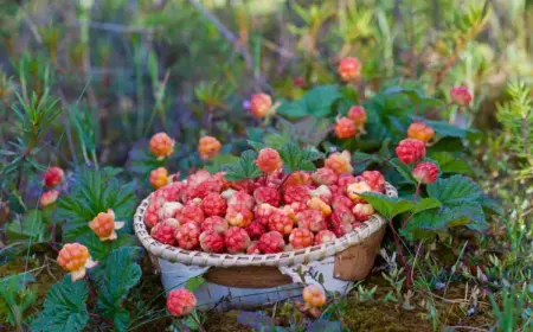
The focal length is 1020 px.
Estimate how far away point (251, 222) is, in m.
0.762
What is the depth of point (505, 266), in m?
0.781
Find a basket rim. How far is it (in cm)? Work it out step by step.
Position in the image: (255, 259)
Edge pixels: (146, 249), (385, 223)
Apparent size = sqrt((385 - 146)^2 + (249 - 223)^2) = 240 px
Actual size: about 17.3 cm
Depth = focal length * actual size / apparent size = 1020 * 17.3 / 240 = 73.5 cm
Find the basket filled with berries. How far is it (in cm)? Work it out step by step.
Position in the image: (264, 227)
Edge pixels: (141, 241), (395, 196)
Apparent size = sqrt((395 - 141)^2 + (241 - 196)^2) = 258 px
Actual size: about 19.1 cm
Depth = focal length * actual size / apparent size = 1020 * 19.1 / 258 = 75.5 cm
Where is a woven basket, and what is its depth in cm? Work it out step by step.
Position in the image: (264, 266)
Edge pixels: (151, 254), (378, 249)
Apparent size = sqrt((378 - 151)^2 + (254 - 249)^2) = 227 px
Actual size: about 16.5 cm
Depth = focal length * actual size / apparent size = 1020 * 16.5 / 227 = 74.1 cm
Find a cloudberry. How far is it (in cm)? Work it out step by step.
Position in the image: (75, 260)
Edge pixels: (64, 246), (84, 275)
Apparent size = sqrt((84 - 64)^2 + (275 - 246)^2) = 35 px
Actual size: about 2.4 cm
Depth = focal length * actual size / apparent size = 1020 * 2.4 / 35 = 69.9 cm
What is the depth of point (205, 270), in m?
0.734
